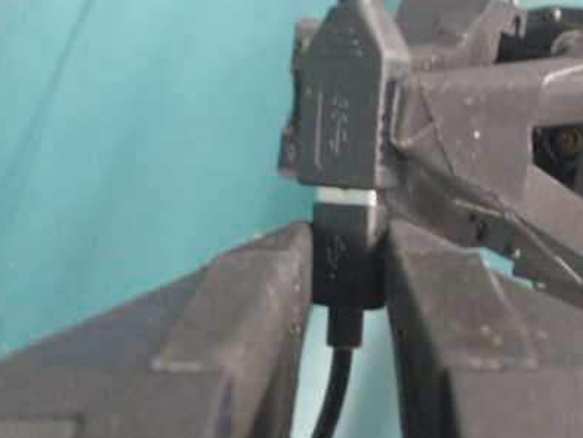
Depth of the USB @ (344, 199) from the viewer? In millimetres, please.
=> approx. 150 mm
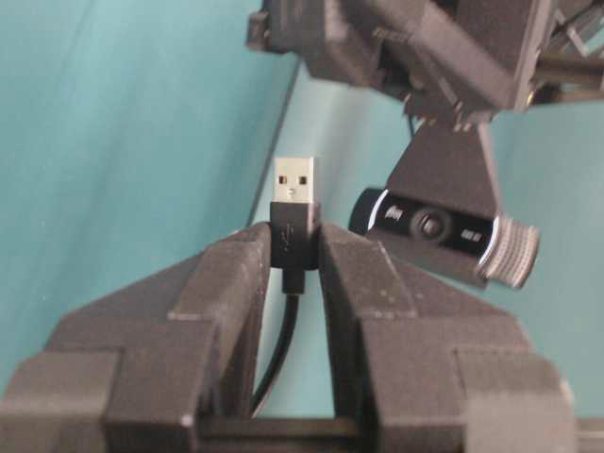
Depth of the USB @ (294, 202) from the viewer? In millimetres, please.
=> approx. 161 mm
